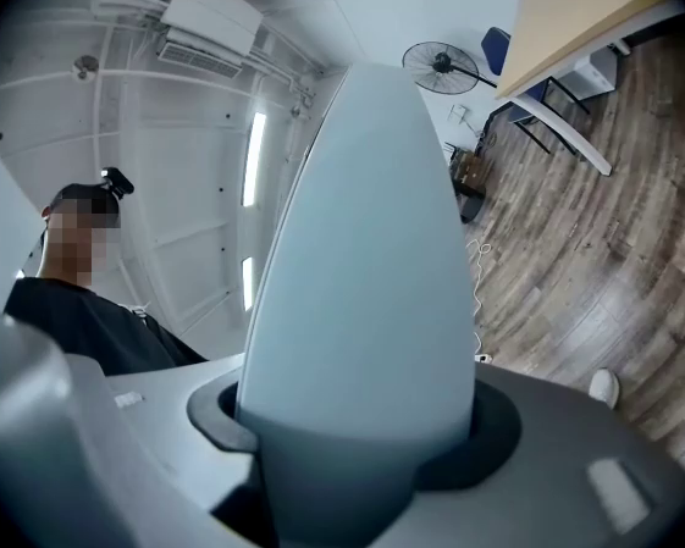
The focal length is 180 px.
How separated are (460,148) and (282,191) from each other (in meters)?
3.41

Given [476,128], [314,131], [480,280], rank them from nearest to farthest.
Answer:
[480,280] < [476,128] < [314,131]

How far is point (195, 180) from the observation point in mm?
2080

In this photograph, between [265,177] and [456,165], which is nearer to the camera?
[456,165]

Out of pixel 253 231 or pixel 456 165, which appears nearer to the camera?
pixel 456 165

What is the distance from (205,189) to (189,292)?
6.072 ft

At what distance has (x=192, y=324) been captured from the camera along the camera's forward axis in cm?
304.0

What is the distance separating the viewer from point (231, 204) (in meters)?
2.71

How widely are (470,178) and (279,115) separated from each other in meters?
3.32

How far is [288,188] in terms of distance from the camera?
11.239 feet

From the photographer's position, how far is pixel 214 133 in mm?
1885

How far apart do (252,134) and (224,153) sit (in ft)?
2.46

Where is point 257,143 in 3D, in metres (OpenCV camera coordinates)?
(-1.145, -1.701, 1.997)

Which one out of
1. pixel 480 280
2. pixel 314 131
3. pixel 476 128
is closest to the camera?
pixel 480 280

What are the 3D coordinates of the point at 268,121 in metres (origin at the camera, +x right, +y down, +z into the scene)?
(-1.210, -2.396, 2.296)

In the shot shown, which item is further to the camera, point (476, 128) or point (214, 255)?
point (214, 255)

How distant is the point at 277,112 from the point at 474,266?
3.60 m

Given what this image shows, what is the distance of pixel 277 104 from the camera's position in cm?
219.5

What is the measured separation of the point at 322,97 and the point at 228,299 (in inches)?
181.85

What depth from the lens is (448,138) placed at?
2405 mm

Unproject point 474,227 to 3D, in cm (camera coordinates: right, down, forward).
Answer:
(165.8, -57.0, 197.5)

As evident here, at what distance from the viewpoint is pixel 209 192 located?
7.804ft

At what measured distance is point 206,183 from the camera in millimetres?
2263
